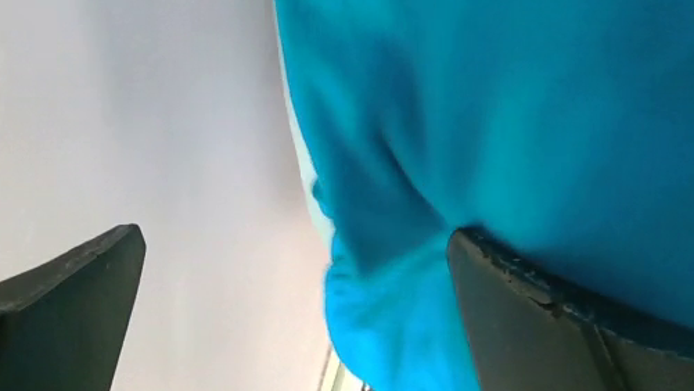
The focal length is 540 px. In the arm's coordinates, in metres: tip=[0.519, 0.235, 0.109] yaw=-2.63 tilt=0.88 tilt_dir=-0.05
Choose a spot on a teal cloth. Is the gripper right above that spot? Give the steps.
Teal cloth: at (511, 4)
Where the gripper would land: (353, 208)
Offset right in the image ≈ 0.040 m
Offset up in the image ≈ 0.065 m
Image right, in the arm's axes = (cos(yaw), sin(yaw)) = (cos(-2.63), sin(-2.63)) = (-0.872, -0.490)
Image up, in the arm's axes = (-sin(yaw), cos(yaw)) = (0.490, -0.872)
Move = offset right × image right + offset up × image up = 0.040 × (-0.872, -0.490) + 0.065 × (0.490, -0.872) = (-0.003, -0.076) m
Goal = tip + move = (0.519, 0.235) + (-0.003, -0.076) = (0.516, 0.159) m
Distance to move = √((-0.003)² + (-0.076)²) = 0.076 m
Lined up (within 0.02 m)? 0.076 ≥ 0.02, so no
